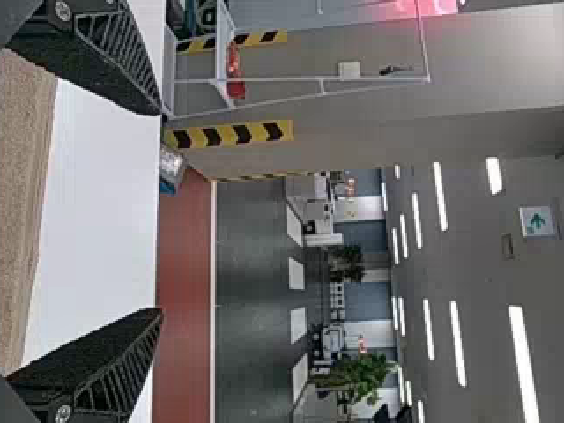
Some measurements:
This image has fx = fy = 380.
* **the surface at (x=89, y=212) vs the surface at (x=309, y=182) nearer camera:** The surface at (x=89, y=212)
* **real distance the surface at (x=379, y=194) to the surface at (x=309, y=182):** 7.27 m
* **larger camera distance the surface at (x=163, y=295) or the surface at (x=379, y=194):** The surface at (x=379, y=194)
* **the surface at (x=545, y=117) depth from viewpoint:** 2.10 m
* **the surface at (x=436, y=136) depth estimate:** 2.36 m
* **depth of the surface at (x=541, y=136):** 2.34 m
